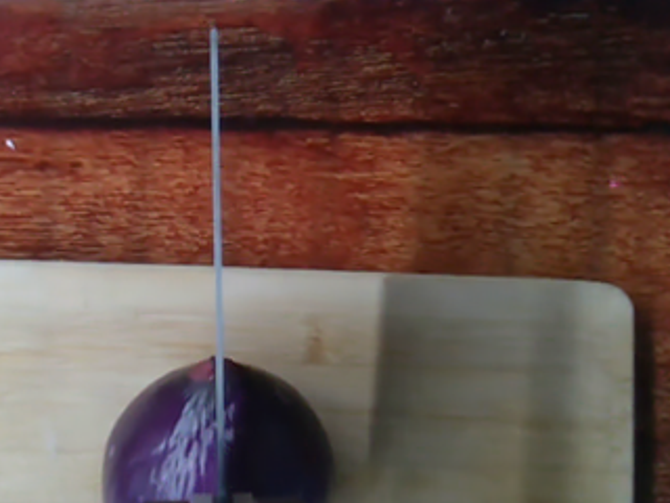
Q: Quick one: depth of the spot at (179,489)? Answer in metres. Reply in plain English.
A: Close to 0.314 metres.
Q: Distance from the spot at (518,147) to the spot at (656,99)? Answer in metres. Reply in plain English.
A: roughly 0.065 metres
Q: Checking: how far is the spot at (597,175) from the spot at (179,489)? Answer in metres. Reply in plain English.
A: That's roughly 0.232 metres.
